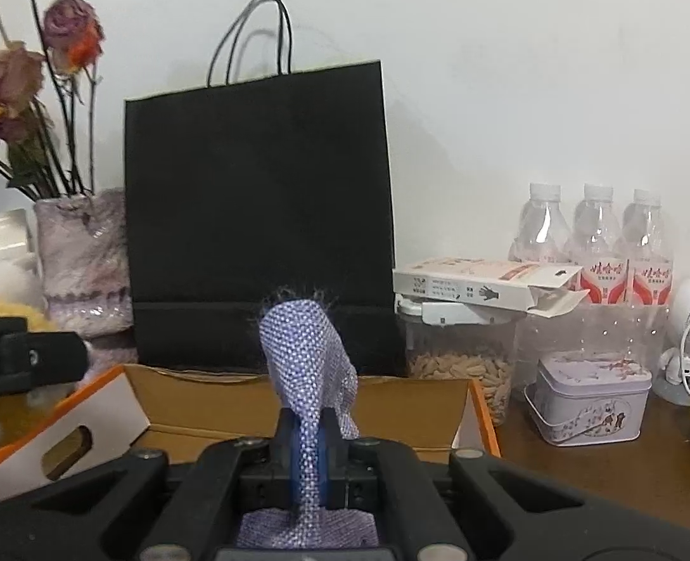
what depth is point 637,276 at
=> Looks like 41.4 cm.
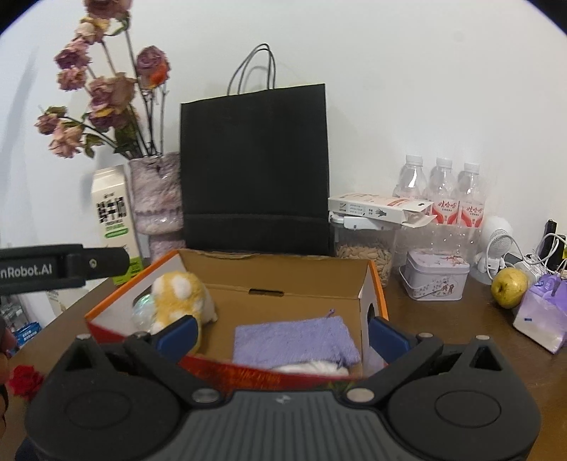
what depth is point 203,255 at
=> Looks like 42.4 cm.
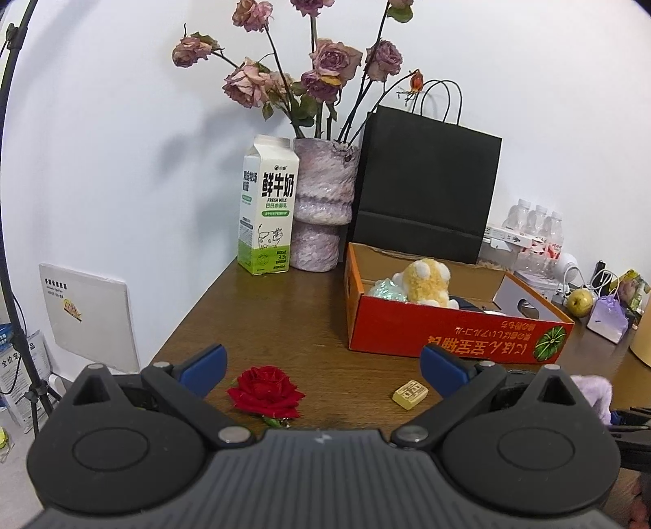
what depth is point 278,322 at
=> Looks like 37.1 cm.
